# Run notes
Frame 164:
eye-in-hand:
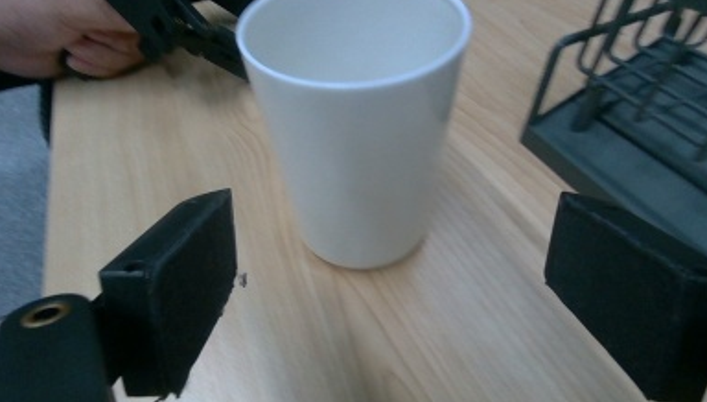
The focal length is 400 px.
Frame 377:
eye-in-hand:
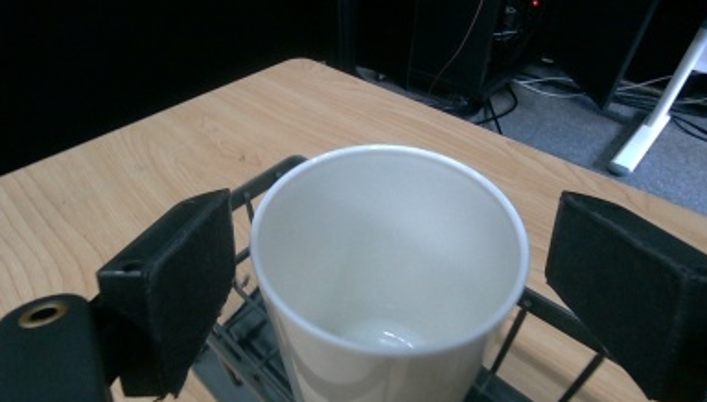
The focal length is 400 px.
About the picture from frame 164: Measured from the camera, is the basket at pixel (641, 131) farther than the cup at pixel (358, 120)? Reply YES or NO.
YES

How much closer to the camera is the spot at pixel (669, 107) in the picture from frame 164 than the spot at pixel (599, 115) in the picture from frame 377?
133.7 centimeters

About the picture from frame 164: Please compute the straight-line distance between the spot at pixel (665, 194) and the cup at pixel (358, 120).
15.7 centimeters

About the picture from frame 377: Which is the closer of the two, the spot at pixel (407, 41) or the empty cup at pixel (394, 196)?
the empty cup at pixel (394, 196)

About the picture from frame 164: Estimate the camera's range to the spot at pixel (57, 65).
27.8 centimeters

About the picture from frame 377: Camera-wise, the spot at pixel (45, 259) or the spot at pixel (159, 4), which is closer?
the spot at pixel (45, 259)

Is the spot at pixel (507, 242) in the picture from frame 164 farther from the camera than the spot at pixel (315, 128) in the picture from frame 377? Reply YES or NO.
NO

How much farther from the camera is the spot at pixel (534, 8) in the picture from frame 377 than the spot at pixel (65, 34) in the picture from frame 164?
134.0 centimeters

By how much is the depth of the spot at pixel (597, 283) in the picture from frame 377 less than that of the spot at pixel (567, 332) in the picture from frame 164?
8.0 centimeters

